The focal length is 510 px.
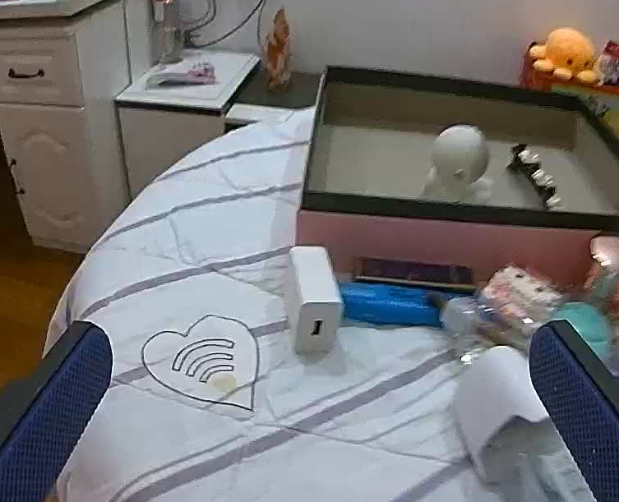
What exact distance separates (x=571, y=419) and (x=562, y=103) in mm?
486

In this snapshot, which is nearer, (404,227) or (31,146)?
(404,227)

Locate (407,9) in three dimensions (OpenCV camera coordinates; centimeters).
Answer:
(28.3, -68.6, 131.6)

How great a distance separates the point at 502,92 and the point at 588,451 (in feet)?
1.551

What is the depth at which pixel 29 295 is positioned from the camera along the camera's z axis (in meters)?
1.240

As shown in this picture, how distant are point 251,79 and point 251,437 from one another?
130.0 cm

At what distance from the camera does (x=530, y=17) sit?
1.268 m

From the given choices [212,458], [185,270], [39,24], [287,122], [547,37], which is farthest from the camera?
[547,37]

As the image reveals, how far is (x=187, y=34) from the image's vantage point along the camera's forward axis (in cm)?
144.1

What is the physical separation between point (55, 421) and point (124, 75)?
1.330 metres

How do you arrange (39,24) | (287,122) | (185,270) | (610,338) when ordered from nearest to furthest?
1. (610,338)
2. (185,270)
3. (287,122)
4. (39,24)

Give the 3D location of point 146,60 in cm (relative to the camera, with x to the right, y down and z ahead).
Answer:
(-47.6, -54.0, 133.9)

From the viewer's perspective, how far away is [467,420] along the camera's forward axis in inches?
9.10

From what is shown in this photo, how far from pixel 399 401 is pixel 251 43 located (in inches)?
54.96

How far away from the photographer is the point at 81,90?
3.429ft

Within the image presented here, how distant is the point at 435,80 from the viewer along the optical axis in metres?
0.482

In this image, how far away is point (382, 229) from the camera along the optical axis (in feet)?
1.035

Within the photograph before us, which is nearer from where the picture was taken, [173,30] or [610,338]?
[610,338]

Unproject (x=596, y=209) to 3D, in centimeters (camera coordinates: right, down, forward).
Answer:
(25.7, -2.9, 40.2)

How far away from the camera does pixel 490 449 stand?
22.3 centimetres

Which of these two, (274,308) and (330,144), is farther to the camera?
(330,144)

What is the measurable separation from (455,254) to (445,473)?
149 mm

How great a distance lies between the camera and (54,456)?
8.0cm
